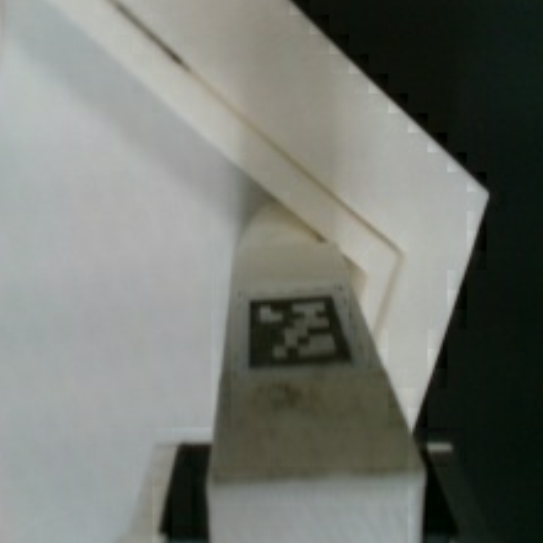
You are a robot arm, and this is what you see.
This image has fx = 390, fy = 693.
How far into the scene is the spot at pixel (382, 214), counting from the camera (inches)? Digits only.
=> 4.6
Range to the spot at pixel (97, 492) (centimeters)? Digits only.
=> 15.2
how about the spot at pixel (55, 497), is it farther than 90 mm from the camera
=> Yes.
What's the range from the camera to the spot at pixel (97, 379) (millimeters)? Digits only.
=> 144
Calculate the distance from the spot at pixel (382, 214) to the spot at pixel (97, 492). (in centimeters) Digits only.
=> 12.1
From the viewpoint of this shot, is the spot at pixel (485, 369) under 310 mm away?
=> Yes.
